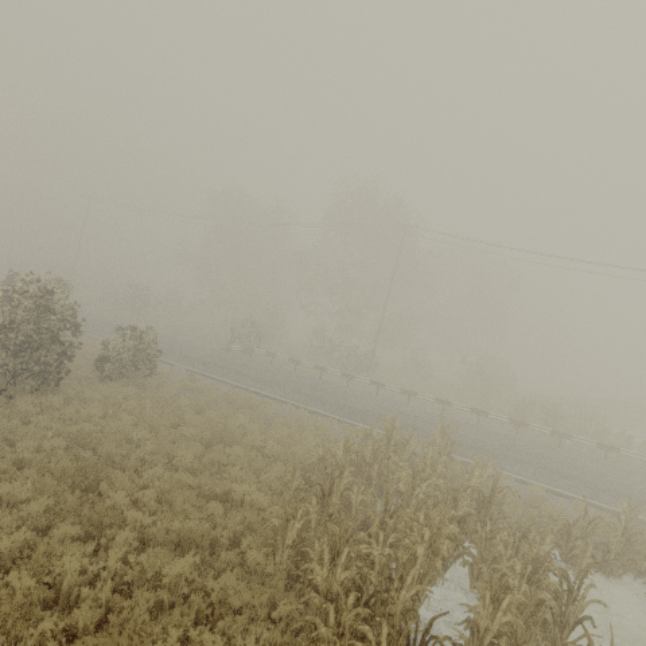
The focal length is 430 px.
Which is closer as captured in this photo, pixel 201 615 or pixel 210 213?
pixel 201 615

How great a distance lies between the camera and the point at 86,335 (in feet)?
89.5

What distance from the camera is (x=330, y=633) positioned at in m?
5.14

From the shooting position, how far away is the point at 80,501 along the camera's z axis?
819 centimetres

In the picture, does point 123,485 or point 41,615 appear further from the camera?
point 123,485

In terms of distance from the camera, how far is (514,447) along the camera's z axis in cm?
1864

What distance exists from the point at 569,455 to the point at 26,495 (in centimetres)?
2034

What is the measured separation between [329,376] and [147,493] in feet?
70.1

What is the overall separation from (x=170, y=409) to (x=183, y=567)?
939 cm

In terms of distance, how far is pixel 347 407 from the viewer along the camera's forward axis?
20.5 metres

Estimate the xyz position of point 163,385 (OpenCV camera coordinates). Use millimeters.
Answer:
(-6834, 2701, 19039)

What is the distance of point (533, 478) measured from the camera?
1506cm

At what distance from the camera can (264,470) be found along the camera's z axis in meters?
11.4

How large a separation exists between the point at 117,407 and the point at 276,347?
83.3 ft

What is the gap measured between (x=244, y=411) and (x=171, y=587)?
10135 mm

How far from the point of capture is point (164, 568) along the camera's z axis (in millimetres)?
6791

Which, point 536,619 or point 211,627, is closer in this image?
point 211,627

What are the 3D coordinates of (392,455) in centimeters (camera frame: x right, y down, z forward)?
(191, 361, 1172)

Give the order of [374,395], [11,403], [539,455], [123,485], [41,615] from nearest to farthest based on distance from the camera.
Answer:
[41,615], [123,485], [11,403], [539,455], [374,395]

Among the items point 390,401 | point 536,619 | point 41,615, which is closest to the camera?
point 41,615

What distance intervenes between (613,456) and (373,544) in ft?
64.0

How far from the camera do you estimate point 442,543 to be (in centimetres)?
693
